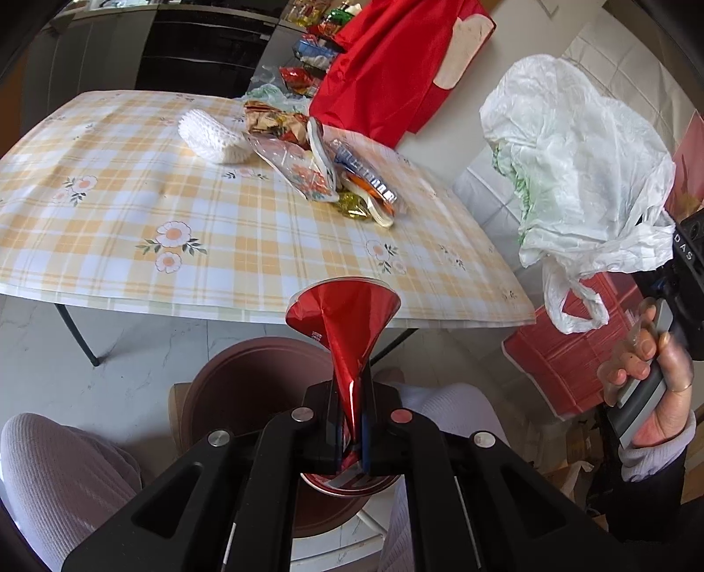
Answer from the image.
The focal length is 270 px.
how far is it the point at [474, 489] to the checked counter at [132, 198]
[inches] 14.6 inches
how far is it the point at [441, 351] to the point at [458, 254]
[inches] 25.8 inches
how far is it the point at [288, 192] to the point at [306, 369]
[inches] 10.3 inches
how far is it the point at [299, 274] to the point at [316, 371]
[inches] 6.6 inches
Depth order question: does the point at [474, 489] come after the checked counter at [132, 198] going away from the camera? no
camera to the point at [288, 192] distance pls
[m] 0.365 metres
